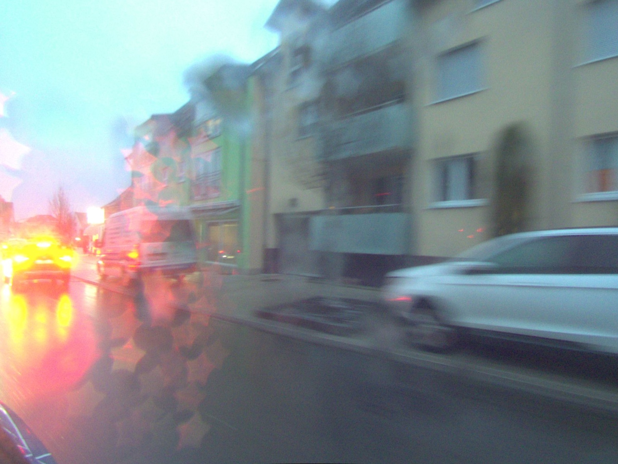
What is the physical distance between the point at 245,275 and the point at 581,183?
1146 cm

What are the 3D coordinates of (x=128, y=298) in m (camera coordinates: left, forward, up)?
(5.25, 11.36, -1.87)

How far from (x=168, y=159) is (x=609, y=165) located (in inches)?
818

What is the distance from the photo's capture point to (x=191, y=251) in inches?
510

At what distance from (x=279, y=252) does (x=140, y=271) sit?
5.46 metres

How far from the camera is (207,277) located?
15.3 metres

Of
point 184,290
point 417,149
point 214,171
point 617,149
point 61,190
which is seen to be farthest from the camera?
point 61,190

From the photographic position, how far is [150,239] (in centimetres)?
1212

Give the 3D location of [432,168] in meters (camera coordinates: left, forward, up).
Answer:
(-3.36, 10.40, 1.67)

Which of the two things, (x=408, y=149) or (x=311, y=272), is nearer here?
(x=408, y=149)

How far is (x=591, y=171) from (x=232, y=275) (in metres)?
12.3

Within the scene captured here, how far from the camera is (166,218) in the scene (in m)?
12.5

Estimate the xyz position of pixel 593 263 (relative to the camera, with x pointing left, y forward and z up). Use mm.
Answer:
(-2962, 3948, -313)

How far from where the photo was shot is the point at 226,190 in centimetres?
1686

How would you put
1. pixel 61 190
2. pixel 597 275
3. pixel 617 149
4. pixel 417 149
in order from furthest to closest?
1. pixel 61 190
2. pixel 417 149
3. pixel 617 149
4. pixel 597 275

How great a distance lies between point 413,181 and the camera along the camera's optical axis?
1070cm

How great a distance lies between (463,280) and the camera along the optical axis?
16.2ft

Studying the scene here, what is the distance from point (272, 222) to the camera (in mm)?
15547

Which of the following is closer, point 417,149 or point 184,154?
point 417,149

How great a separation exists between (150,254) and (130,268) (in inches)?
28.7

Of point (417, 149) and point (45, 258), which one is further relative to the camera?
point (45, 258)

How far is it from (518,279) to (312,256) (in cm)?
1009

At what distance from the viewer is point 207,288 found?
12.3 metres
